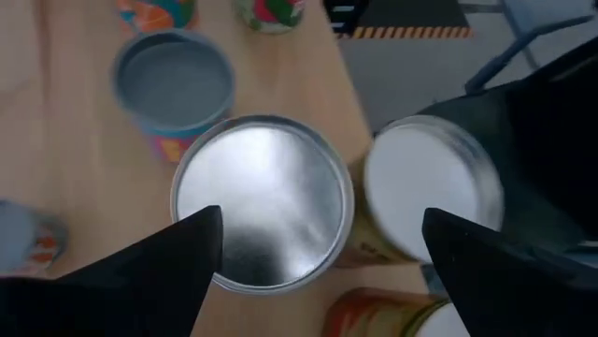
Say whether the green-patterned can at (273, 17) is less than 20 inches from the pincer tips. yes
